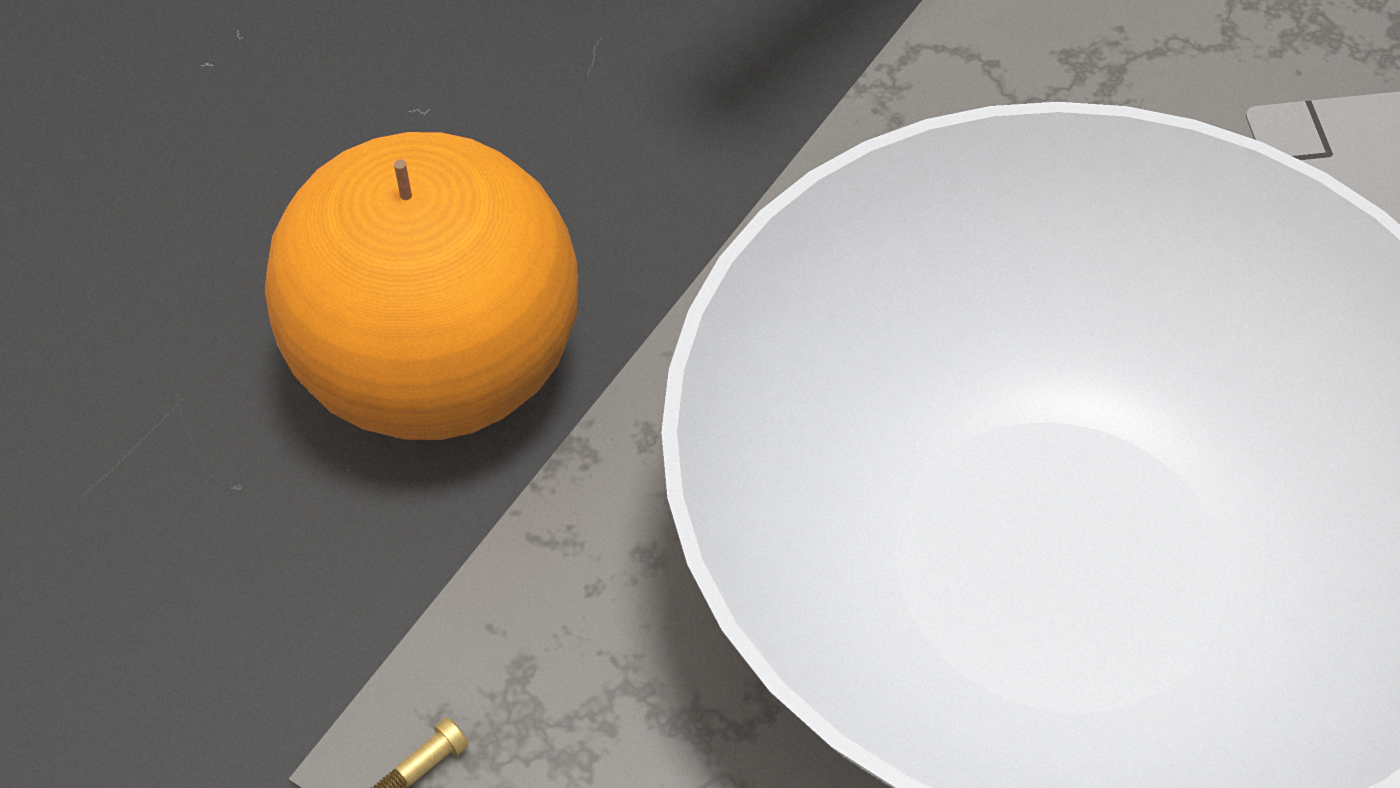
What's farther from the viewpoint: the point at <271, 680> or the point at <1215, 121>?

I'd go with the point at <1215, 121>.

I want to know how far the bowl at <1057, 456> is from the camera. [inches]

Roughly 17.4in from the viewpoint.

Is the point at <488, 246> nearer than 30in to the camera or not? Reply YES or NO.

YES

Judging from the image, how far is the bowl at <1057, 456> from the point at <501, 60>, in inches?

roughly 7.2in

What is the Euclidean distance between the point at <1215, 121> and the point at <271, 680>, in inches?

It's about 10.7in.

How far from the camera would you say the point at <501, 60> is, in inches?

20.4in or so.

